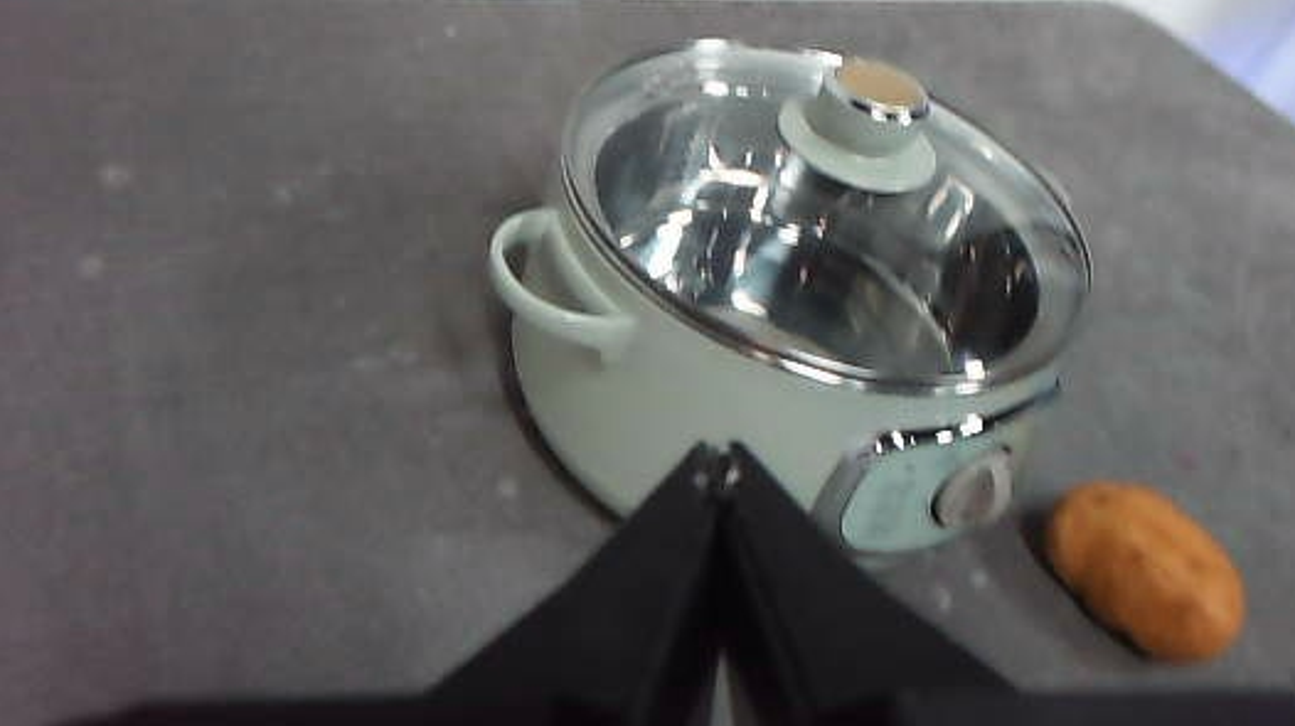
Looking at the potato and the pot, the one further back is the pot.
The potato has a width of 6.1 cm.
